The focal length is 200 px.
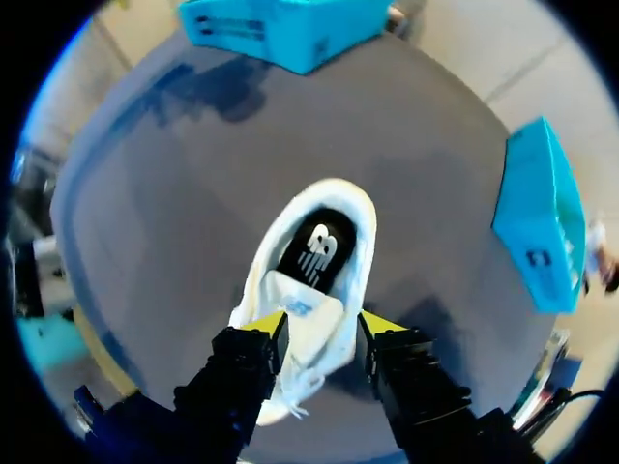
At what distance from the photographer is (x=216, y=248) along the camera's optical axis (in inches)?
8.72

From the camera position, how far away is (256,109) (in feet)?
0.785

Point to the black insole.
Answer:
[316,247]

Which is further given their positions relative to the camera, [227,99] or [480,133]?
[480,133]

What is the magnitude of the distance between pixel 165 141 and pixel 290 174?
220mm

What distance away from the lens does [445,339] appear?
248 mm

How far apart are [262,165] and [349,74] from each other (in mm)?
223

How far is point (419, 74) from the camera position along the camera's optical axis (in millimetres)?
283

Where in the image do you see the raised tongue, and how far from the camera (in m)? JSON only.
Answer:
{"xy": [295, 307], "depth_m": 0.132}

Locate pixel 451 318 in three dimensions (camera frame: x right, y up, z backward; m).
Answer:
(0.196, -0.124, -0.251)

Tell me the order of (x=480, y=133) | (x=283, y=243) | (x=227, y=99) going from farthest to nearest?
1. (x=480, y=133)
2. (x=227, y=99)
3. (x=283, y=243)

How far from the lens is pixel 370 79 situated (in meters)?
0.266

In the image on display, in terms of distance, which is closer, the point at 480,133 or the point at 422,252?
the point at 422,252

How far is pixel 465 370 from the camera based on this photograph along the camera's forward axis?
0.250m

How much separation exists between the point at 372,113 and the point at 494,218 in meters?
0.280

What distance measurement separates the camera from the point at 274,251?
0.151 meters

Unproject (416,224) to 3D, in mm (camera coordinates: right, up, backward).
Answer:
(124, 17, -252)

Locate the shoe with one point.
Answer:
[343,217]

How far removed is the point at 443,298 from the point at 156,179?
457 millimetres

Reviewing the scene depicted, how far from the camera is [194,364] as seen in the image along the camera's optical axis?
203 mm
